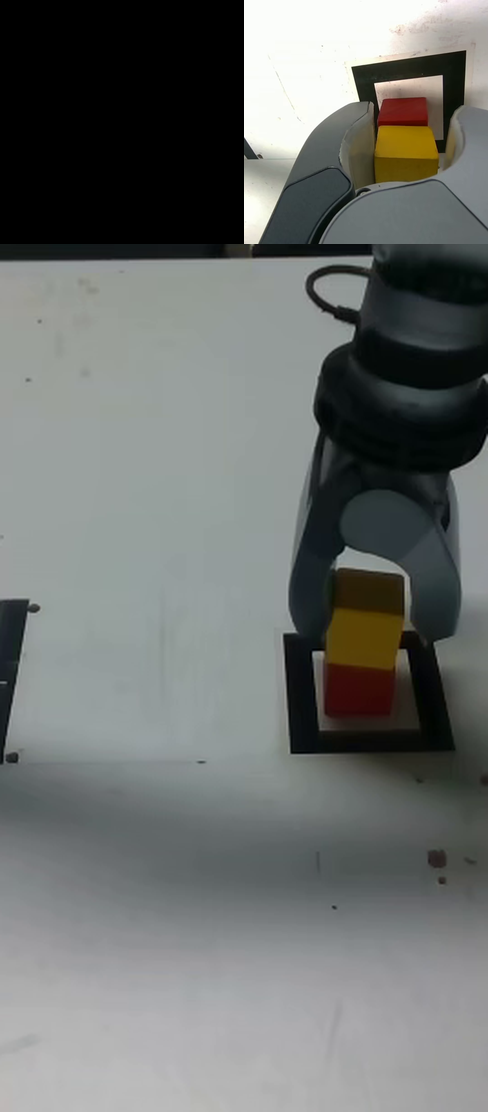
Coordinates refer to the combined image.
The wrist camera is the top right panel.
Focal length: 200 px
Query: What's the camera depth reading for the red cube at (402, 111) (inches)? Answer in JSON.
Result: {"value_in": 6.6}
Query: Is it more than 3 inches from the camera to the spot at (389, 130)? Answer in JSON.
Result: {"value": true}
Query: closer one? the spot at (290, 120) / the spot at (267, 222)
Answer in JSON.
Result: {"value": "spot at (290, 120)"}
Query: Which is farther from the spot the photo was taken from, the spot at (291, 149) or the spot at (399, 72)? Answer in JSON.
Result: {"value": "spot at (291, 149)"}
